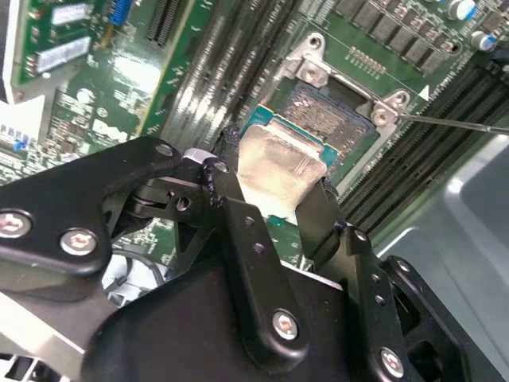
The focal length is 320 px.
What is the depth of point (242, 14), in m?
0.15
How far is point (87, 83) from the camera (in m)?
0.17
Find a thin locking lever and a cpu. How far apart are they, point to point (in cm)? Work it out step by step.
Thin locking lever: at (453, 122), depth ≈ 16.5 cm
Cpu: at (279, 159), depth ≈ 14.3 cm
Offset across the image ≈ 9.6 cm
Depth offset = 16.5 - 14.3 = 2.2 cm
Total distance = sqrt(offset across the image^2 + depth offset^2) = sqrt(9.6^2 + 2.2^2) = 9.8 cm
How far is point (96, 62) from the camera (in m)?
0.16
